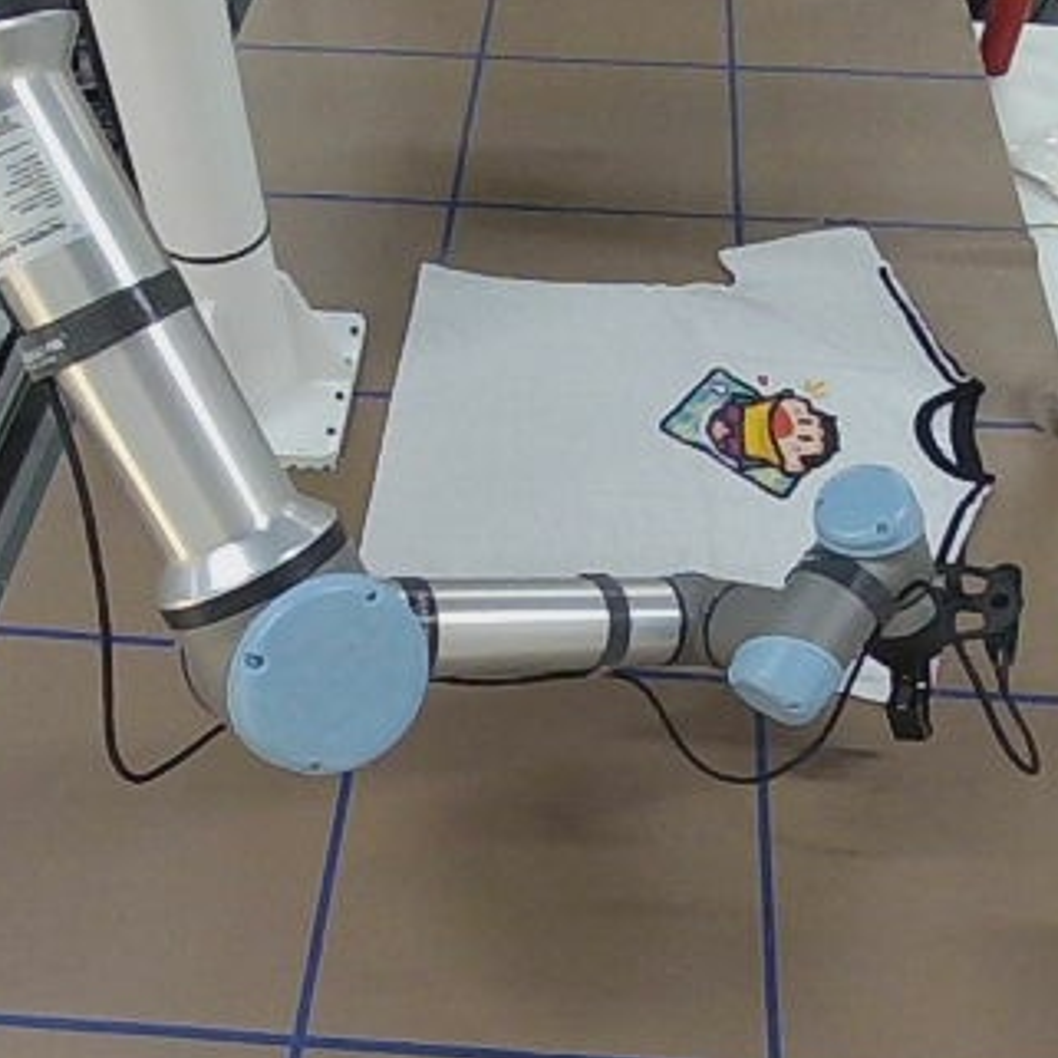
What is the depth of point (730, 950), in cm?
106.9
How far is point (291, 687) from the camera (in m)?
0.663
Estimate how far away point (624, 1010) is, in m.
1.037
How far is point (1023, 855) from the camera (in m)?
1.124
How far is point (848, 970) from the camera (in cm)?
105.9
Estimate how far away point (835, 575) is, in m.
0.900
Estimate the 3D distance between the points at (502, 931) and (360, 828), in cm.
17.0
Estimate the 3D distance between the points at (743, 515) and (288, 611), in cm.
81.8
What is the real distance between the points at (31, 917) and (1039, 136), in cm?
193.1
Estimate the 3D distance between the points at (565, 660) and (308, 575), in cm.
32.0
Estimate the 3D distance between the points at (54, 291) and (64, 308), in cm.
0.9
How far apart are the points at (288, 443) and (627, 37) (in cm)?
105.2
